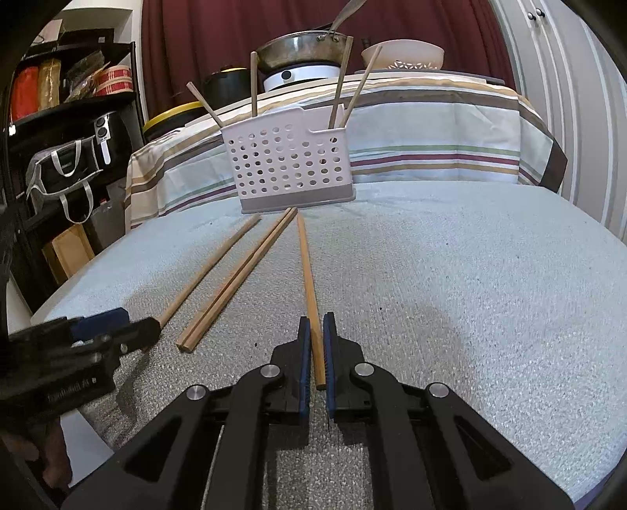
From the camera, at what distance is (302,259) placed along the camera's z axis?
0.204m

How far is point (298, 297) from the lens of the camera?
16.3 centimetres

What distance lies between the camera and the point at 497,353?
9.0cm

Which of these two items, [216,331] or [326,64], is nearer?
[216,331]

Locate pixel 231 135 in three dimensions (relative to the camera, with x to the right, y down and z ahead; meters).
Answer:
(-0.126, -0.193, 0.307)

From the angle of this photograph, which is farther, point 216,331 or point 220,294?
point 220,294

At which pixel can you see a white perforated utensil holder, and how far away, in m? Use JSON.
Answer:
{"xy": [290, 163], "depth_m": 0.316}

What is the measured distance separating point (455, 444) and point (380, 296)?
0.111 meters

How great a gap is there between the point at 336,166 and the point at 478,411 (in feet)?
1.036

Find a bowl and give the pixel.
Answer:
[403,55]

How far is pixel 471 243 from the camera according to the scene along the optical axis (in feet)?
0.594

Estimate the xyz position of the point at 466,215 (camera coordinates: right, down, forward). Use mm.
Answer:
(172, -56, 230)

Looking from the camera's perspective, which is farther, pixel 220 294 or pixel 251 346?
pixel 220 294

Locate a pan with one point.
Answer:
(301, 49)

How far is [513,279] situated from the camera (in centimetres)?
13.1

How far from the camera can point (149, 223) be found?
0.519 m

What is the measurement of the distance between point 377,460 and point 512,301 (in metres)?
0.136

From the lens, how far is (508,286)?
0.414ft

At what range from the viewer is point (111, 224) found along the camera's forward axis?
0.698 m

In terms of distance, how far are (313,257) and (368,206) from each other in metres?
0.131
